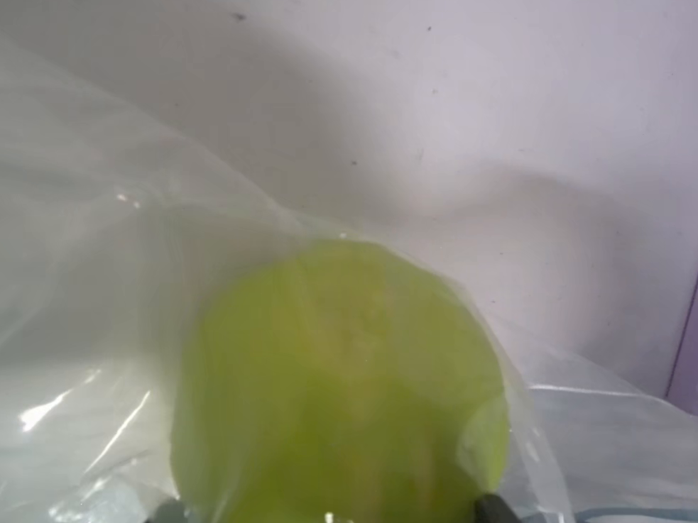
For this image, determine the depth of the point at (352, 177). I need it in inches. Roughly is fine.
5
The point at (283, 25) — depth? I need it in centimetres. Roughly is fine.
11
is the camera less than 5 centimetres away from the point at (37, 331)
no
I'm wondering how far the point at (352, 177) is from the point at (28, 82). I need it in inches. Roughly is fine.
3
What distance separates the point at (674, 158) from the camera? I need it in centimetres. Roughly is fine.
27
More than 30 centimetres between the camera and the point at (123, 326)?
no
